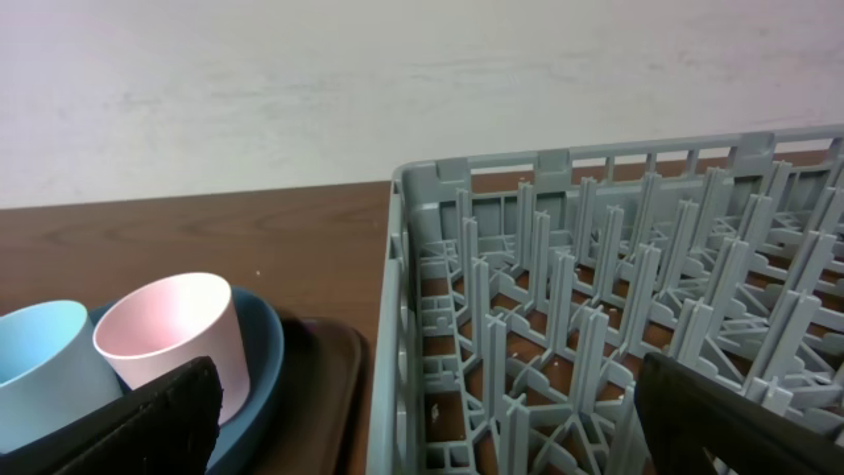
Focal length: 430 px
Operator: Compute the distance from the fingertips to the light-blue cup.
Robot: 24.0 cm
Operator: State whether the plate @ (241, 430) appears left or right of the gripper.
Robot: left
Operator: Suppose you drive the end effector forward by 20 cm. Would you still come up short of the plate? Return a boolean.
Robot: false
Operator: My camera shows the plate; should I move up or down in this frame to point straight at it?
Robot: down
